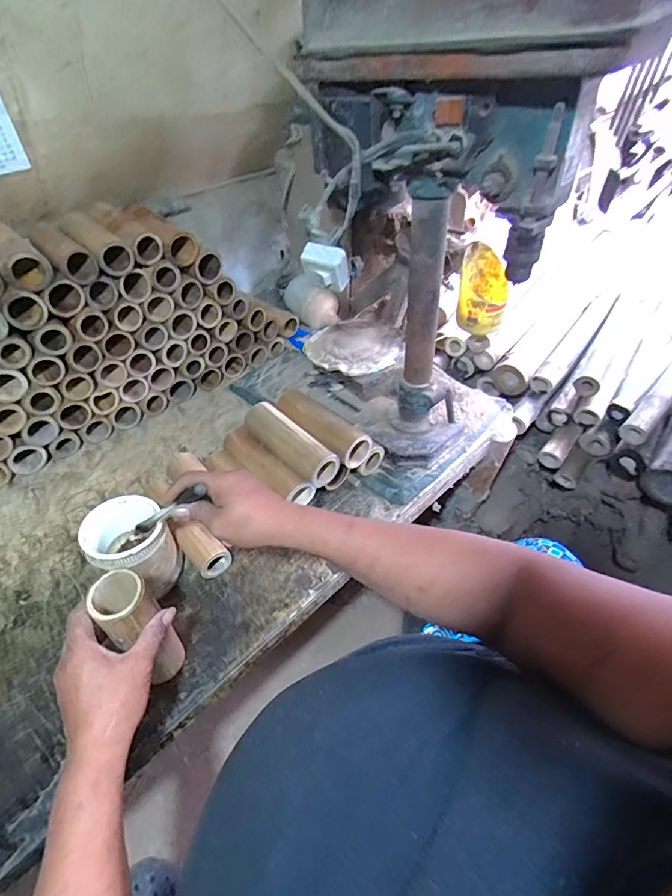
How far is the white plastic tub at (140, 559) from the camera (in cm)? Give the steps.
Endpoints: (81, 522), (181, 572)
True size ≈ 15.0 cm
Size in pixels = √((181 − 81)² + (572 − 522)²) = 112 px
Focal length ≈ 440 px
Distance = focal length × true size ÷ size in pixels = 440 × 15.0 ÷ 112 = 58.9 cm
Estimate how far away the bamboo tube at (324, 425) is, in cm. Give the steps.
Endpoints: (285, 392), (365, 460)
True size ≈ 17.3 cm
Size in pixels = √((365 − 285)² + (460 − 392)²) = 105 px
Distance = focal length × true size ÷ size in pixels = 440 × 17.3 ÷ 105 = 72.5 cm
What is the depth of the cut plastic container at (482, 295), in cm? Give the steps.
Endpoints: (486, 244), (476, 336)
True size ≈ 17.7 cm
Size in pixels = √((486 − 476)² + (336 − 244)²) = 93 px
Distance = focal length × true size ÷ size in pixels = 440 × 17.7 ÷ 93 = 83.7 cm
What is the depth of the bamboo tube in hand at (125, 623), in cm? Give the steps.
Endpoints: (99, 579), (178, 672)
True size ≈ 13.6 cm
Size in pixels = √((178 − 99)² + (672 − 579)²) = 122 px
Distance = focal length × true size ÷ size in pixels = 440 × 13.6 ÷ 122 = 49.0 cm
